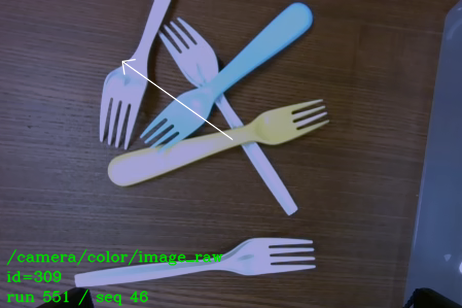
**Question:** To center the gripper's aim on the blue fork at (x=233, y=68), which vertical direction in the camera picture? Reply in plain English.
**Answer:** Up.

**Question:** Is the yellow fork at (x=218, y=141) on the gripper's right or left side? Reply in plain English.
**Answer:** Going by the photo, left.

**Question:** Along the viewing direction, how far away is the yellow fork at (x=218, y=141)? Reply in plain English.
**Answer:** It's about 23.4 cm away.

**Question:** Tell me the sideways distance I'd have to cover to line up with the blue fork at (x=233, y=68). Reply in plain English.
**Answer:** 1.5 cm to the left.

